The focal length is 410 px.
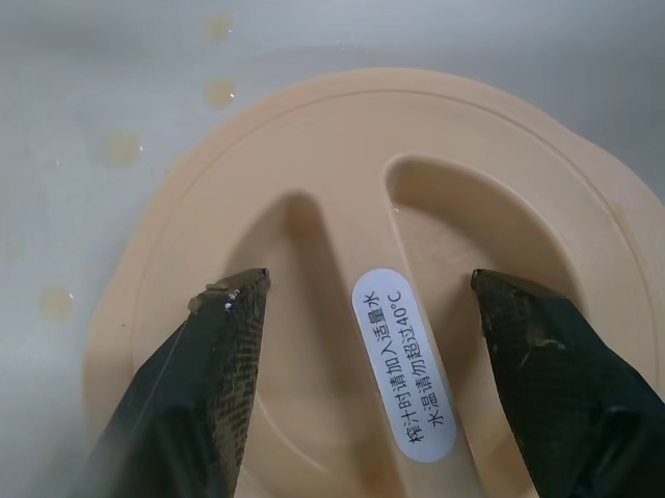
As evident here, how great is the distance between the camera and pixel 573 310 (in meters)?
0.078

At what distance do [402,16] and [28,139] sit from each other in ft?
0.394

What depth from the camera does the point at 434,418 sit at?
8.5 centimetres

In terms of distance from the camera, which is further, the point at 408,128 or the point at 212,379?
the point at 408,128

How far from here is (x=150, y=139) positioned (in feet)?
0.394

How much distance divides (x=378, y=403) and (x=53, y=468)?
0.092 metres

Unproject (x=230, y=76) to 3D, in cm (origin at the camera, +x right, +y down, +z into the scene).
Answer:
(-3.1, -5.3, 12.3)

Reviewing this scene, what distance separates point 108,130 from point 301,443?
10.6cm

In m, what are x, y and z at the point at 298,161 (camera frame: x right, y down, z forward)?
(-0.008, -0.023, 0.103)

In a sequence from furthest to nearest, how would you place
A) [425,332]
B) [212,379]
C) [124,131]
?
[124,131] → [425,332] → [212,379]

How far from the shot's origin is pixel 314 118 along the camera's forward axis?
0.105m

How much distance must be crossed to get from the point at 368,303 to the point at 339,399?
3.1cm

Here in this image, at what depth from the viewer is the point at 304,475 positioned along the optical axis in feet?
0.326

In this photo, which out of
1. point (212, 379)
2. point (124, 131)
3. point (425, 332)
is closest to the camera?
point (212, 379)

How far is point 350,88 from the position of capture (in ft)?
0.349

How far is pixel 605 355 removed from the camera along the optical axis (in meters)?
0.067

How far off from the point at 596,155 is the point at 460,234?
0.126 ft

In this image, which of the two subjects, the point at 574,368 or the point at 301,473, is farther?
the point at 301,473

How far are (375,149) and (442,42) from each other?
4.8 centimetres

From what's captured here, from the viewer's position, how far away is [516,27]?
0.401 feet

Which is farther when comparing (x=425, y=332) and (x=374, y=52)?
(x=374, y=52)

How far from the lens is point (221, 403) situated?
68 mm

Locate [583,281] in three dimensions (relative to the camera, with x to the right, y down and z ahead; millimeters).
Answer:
(58, 7, 93)
